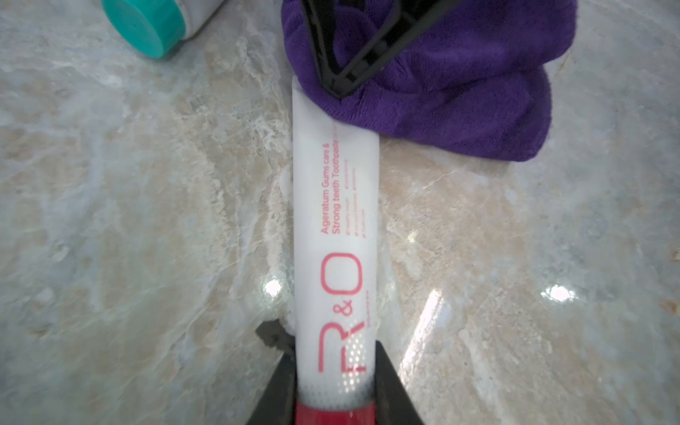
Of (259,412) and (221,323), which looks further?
(221,323)

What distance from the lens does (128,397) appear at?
3.50 inches

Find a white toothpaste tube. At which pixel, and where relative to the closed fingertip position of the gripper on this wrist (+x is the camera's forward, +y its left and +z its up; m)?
[334, 220], offset (-0.003, 0.001, 0.048)

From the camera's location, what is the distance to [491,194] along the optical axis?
0.427 feet

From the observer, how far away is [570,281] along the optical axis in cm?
12.2

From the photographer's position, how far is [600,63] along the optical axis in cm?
17.0

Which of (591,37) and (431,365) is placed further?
(591,37)

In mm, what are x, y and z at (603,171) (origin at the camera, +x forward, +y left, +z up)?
(143, -161, 24)

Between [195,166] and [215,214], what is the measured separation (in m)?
0.03

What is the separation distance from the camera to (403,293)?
11.0 centimetres

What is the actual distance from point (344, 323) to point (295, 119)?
0.282 feet

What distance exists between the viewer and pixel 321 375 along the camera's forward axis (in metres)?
0.08

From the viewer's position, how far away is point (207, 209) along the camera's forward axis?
0.363 ft

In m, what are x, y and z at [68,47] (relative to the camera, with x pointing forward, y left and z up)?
(0.126, 0.143, 0.083)

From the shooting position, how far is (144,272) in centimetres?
10.1

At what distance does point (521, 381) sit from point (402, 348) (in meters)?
0.06

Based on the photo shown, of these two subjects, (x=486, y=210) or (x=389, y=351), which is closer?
(x=389, y=351)

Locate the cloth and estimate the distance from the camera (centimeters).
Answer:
(460,91), 12.5 centimeters

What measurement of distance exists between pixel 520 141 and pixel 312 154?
111 millimetres
